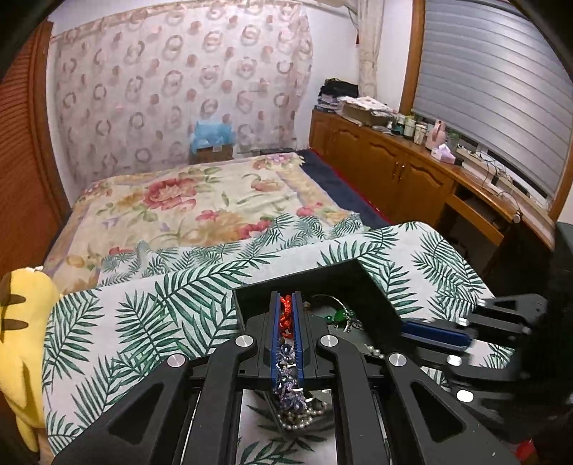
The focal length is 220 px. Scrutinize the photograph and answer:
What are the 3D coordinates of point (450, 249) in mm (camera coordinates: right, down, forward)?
(316, 11, 339)

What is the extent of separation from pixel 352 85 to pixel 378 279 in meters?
2.096

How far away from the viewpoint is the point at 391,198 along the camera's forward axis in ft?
4.579

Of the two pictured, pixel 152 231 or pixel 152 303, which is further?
pixel 152 231

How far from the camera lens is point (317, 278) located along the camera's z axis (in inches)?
8.24

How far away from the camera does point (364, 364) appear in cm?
6.9

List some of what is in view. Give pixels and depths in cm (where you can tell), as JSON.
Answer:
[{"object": "window blind", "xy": [501, 89]}, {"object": "bed", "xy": [186, 204], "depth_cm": 86.1}, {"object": "patterned curtain", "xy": [172, 82], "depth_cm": 122.7}]

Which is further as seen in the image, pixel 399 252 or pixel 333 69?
pixel 333 69

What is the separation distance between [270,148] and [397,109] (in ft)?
4.102

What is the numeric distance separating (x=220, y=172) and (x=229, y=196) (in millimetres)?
239

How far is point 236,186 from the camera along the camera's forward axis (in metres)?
1.010

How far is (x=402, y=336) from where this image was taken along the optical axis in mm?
132

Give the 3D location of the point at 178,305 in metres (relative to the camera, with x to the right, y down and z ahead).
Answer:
(-0.120, 0.069, 0.218)

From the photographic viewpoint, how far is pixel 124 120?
1211 mm

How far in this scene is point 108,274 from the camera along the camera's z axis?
0.515m

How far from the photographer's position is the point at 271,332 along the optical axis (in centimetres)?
8.7

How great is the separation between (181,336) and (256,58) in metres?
2.033

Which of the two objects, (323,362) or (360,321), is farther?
(360,321)
